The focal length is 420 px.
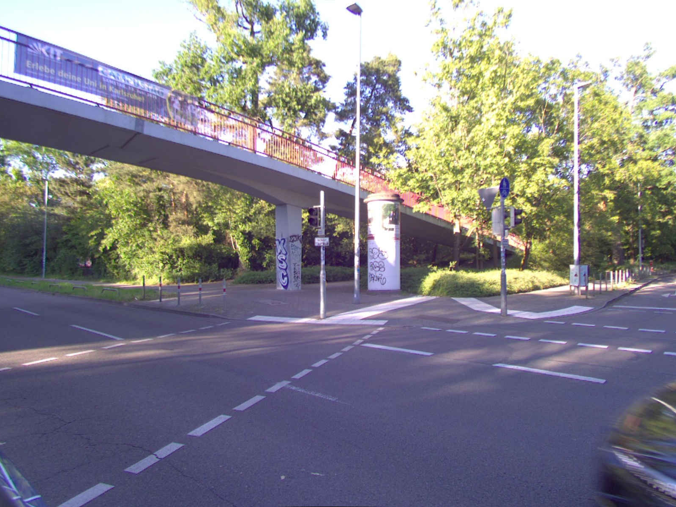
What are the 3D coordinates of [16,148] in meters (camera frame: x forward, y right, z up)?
(61.28, -47.29, 14.99)

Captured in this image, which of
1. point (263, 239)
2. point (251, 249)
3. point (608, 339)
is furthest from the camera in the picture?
point (263, 239)

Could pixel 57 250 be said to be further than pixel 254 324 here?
Yes

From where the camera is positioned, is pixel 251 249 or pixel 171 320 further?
pixel 251 249

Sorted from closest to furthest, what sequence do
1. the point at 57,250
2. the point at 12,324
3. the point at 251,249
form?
the point at 12,324 < the point at 251,249 < the point at 57,250

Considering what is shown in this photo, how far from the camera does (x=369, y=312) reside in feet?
42.9

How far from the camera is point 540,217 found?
75.6 ft

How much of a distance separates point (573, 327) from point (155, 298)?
48.0ft

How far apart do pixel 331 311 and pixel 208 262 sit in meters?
16.8

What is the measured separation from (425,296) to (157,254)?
17073mm

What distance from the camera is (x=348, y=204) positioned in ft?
69.9

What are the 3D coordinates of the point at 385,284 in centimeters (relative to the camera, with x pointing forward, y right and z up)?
(1702, 191, -123)

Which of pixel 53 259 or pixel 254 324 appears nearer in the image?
pixel 254 324

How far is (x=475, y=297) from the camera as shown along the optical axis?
54.7 feet

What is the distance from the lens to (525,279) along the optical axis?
66.1 ft

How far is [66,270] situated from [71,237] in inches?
112

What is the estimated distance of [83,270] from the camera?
35024 mm

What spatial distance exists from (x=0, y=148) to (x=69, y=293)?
59984 mm

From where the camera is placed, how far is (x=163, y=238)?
87.5ft

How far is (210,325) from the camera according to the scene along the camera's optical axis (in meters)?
11.0

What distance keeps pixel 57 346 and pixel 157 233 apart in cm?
2129

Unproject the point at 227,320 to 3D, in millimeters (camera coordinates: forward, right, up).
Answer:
(11995, -3135, -1870)

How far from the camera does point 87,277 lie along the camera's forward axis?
117ft
